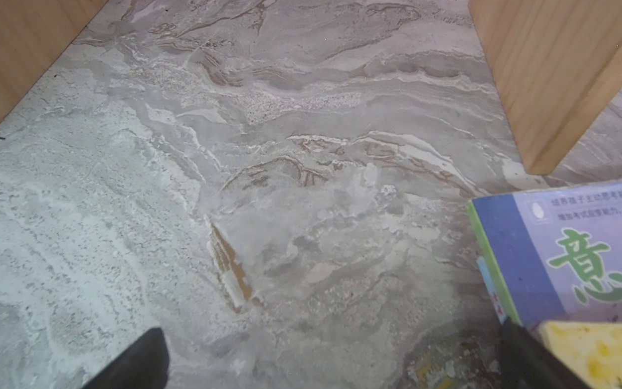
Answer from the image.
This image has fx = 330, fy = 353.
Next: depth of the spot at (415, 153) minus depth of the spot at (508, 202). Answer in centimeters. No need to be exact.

7

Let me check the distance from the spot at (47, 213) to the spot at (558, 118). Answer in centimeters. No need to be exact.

31

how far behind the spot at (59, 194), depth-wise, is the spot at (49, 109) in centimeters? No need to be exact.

4

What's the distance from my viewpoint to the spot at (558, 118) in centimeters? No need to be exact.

18

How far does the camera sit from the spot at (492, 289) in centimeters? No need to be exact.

15

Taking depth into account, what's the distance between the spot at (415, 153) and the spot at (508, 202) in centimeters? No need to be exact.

8

